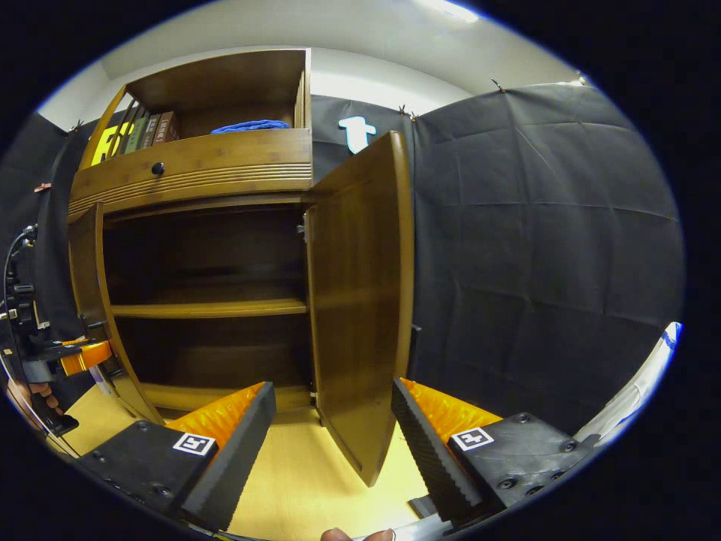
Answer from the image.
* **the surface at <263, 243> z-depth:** 72 cm
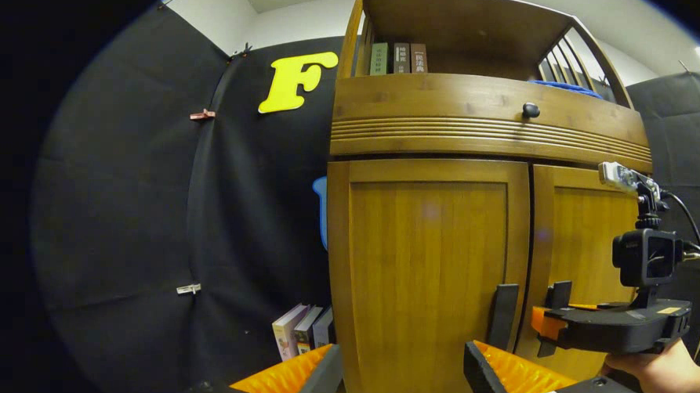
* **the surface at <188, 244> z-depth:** 76 cm
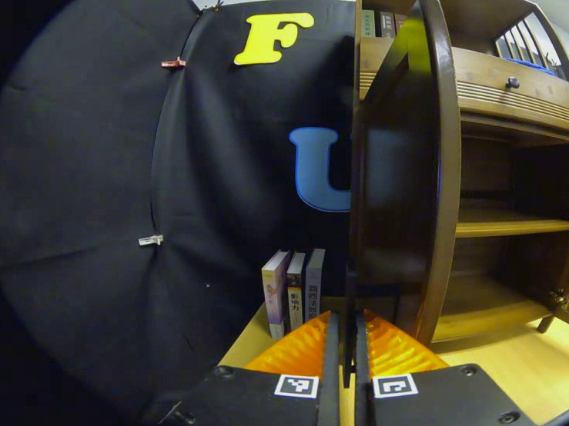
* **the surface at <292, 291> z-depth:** 55 cm
